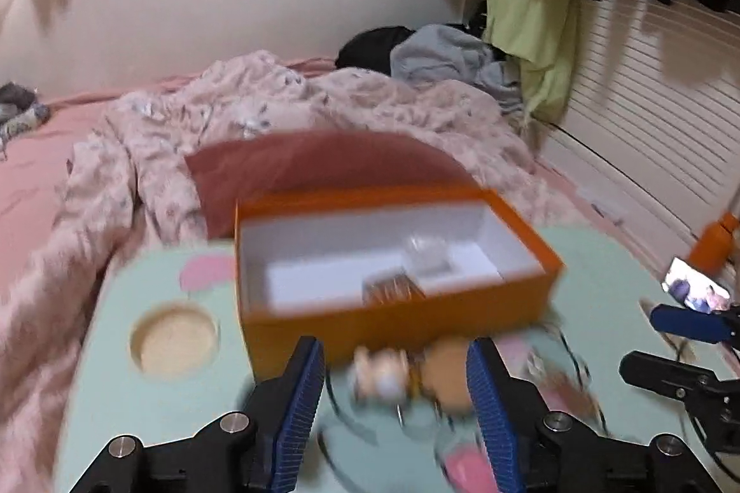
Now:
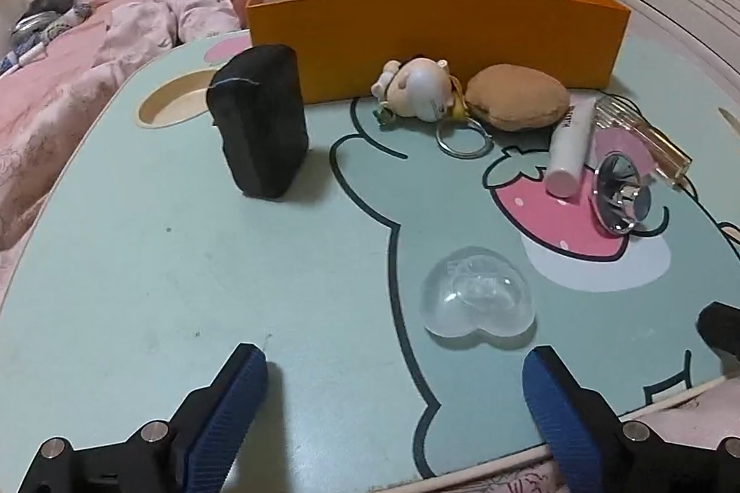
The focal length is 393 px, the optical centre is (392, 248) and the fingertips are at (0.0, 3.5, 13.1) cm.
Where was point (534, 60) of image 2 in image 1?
[476, 324]
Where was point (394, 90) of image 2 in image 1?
[366, 387]
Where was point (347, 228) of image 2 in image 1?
out of view
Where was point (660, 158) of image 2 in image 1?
[575, 407]
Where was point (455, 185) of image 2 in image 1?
[414, 460]
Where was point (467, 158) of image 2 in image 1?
[422, 431]
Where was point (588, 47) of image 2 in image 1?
[523, 298]
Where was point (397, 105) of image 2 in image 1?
[368, 397]
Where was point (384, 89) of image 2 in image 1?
[357, 386]
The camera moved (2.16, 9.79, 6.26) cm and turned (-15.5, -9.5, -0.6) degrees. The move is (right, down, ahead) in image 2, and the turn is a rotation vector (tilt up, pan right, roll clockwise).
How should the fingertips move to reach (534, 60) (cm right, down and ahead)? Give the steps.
Match in image 1: (476, 324)
Lens distortion: too large to triangulate
Depth by eye ≈ 21.2 cm
Right of the camera ≈ 8.8 cm
Down from the camera ≈ -11.7 cm
From the fingertips = (right, down, depth) - fingertips = (8.8, -11.7, 21.2) - (0.0, 3.5, 13.1) = (8.8, -15.2, 8.1) cm
Between the fingers? no
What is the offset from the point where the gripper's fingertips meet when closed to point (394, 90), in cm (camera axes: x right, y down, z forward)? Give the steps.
Match in image 1: (366, 387)
Lens distortion: too large to triangulate
Depth by eye ≈ 18.3 cm
Right of the camera ≈ 0.1 cm
Down from the camera ≈ -7.8 cm
From the fingertips = (right, down, depth) - fingertips = (0.1, -7.8, 18.3) - (0.0, 3.5, 13.1) = (0.1, -11.3, 5.2) cm
Between the fingers? no
